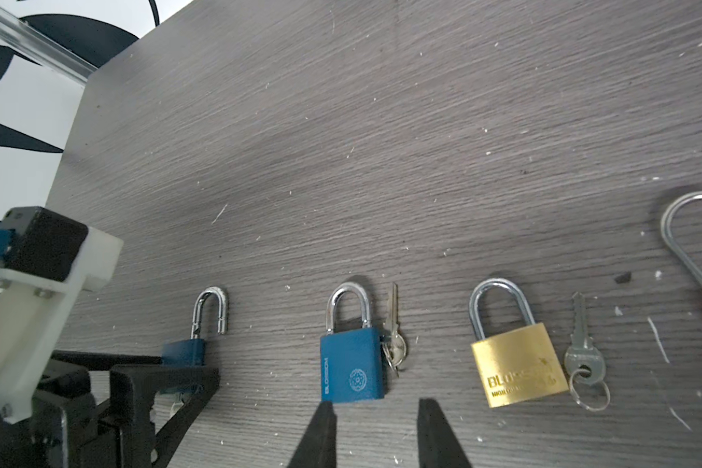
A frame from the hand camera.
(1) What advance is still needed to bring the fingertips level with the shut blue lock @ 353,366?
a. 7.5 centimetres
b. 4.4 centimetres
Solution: a
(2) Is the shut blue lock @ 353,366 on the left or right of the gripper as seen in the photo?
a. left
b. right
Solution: a
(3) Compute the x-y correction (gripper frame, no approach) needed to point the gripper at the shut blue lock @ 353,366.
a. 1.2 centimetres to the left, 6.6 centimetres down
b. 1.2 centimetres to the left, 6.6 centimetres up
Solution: a
